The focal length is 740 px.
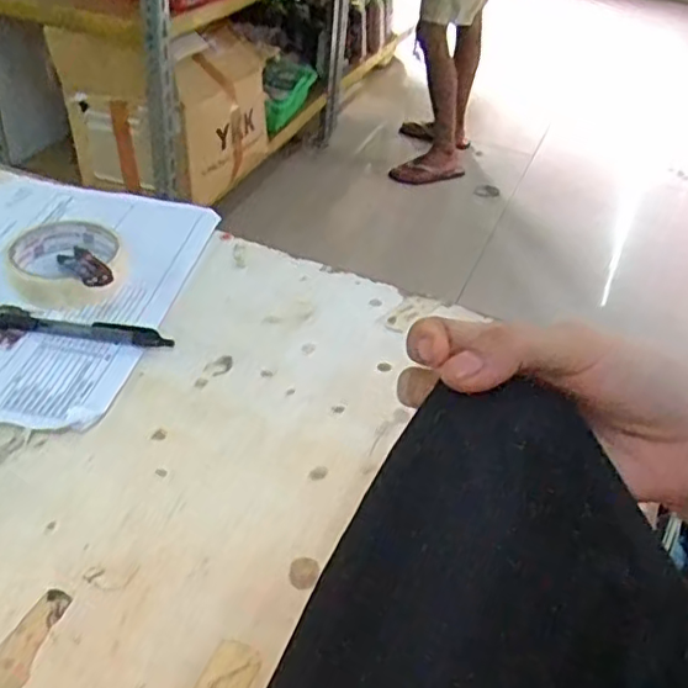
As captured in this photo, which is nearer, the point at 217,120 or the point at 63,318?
the point at 63,318

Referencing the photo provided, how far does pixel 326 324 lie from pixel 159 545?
21.8cm

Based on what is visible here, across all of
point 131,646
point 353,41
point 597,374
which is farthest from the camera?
point 353,41

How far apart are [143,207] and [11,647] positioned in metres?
0.402

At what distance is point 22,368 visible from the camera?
49.7cm

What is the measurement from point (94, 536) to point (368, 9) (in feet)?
8.160

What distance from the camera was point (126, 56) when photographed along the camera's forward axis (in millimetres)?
1453

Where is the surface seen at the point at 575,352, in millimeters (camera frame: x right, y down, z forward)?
(87, 3, 279)

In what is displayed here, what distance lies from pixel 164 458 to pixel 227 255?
0.710ft

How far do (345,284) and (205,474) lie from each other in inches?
8.55

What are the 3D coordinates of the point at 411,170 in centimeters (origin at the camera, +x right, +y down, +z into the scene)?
(18.8, -48.6, 208.3)

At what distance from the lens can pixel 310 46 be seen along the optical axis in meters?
2.029

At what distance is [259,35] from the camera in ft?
5.781

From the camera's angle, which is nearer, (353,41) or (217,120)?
(217,120)

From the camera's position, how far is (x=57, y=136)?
1731 mm

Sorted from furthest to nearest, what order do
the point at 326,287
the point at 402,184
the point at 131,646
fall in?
the point at 402,184 → the point at 326,287 → the point at 131,646

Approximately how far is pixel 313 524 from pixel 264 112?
161.4 cm

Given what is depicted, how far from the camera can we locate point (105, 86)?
1518 mm

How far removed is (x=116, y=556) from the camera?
15.65 inches

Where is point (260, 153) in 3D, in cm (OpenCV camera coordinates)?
(-21.4, -49.0, 189.8)

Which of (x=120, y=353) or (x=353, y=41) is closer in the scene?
(x=120, y=353)

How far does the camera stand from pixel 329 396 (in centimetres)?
50.2

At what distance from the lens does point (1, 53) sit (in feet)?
5.292
